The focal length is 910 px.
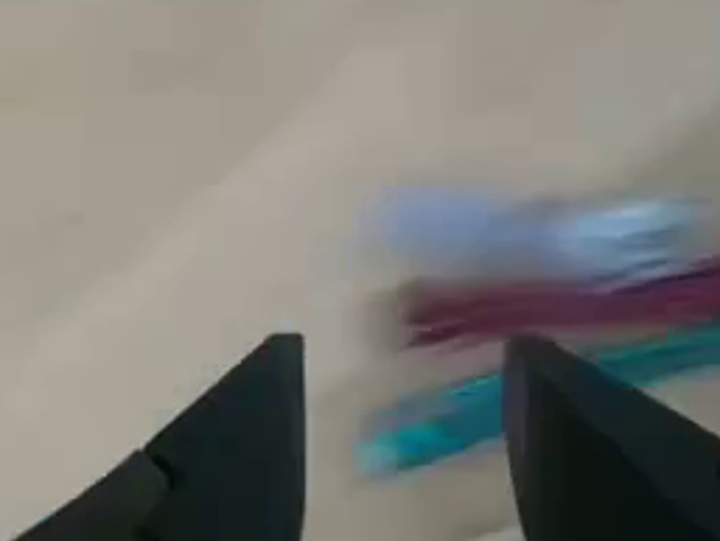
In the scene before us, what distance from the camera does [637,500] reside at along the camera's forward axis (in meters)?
0.07

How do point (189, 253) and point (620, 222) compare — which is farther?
point (189, 253)

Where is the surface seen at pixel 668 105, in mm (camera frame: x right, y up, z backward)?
(108, 59, -322)

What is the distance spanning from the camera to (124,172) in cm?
36.4

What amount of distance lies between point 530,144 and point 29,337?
21.7 centimetres

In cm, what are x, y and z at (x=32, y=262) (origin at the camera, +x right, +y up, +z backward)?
(-13.7, 0.4, -37.3)

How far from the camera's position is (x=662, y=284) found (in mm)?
316

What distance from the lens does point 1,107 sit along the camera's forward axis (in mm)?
374

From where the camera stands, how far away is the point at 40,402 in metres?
0.37

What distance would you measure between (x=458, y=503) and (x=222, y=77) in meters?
0.19

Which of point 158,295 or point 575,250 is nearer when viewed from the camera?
point 575,250

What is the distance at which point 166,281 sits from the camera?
36.1cm

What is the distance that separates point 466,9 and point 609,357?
0.14 metres

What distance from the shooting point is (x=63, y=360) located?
14.62 inches

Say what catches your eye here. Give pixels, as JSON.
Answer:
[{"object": "cables", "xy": [642, 298]}]

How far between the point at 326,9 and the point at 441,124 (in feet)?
0.21

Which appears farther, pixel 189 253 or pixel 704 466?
pixel 189 253

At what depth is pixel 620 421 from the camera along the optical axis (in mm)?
83
